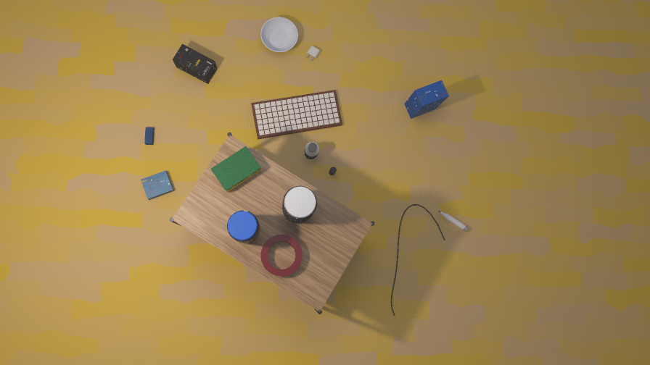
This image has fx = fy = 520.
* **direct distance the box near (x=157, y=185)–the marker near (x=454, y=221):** 1.01 m
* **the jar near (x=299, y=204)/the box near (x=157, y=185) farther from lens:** The box
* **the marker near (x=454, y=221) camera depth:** 1.79 m
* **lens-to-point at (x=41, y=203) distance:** 1.69 m
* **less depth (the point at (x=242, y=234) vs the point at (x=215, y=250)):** The point at (x=242, y=234)
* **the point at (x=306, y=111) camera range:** 1.81 m
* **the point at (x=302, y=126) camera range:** 1.80 m
